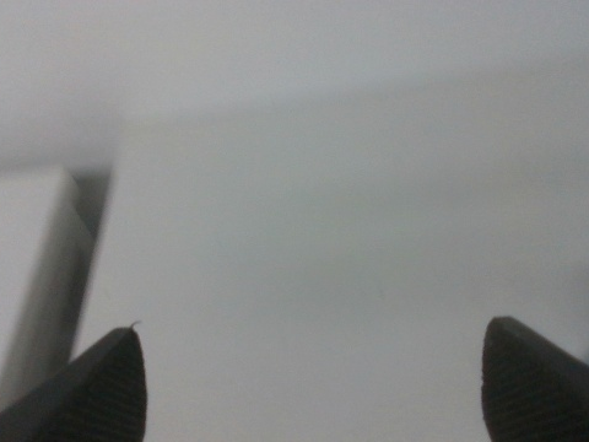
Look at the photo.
> Looking at this photo, what's the depth of point 232,312?
Its depth is about 0.454 metres.
> Point 199,357 is how far from point 275,399?
It comes to 0.072 metres.
> Along the optical axis, what's the offset from point 268,221 to point 21,188?
0.090 metres, approximately.
